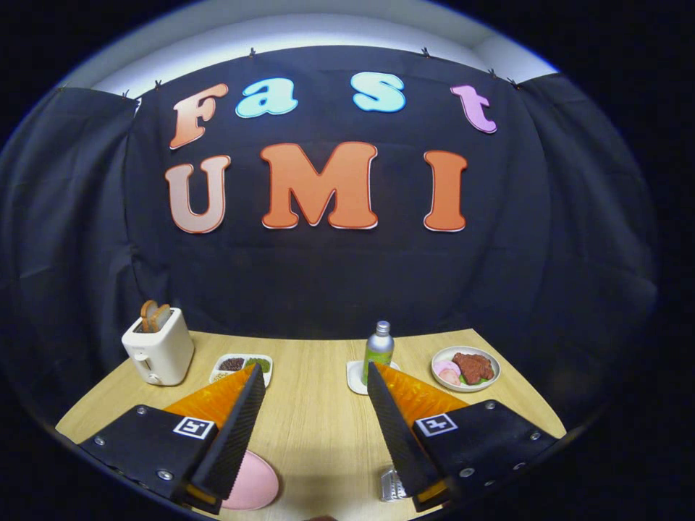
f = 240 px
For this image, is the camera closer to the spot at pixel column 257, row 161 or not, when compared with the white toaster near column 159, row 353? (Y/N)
N.
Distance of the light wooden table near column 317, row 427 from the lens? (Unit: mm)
Somewhere near 357 millimetres.
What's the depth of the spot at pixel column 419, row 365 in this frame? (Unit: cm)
It's 57 centimetres away.
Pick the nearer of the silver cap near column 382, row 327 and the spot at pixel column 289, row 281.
the silver cap near column 382, row 327
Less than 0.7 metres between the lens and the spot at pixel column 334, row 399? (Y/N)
Y.
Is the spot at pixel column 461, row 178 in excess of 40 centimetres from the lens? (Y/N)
Y.
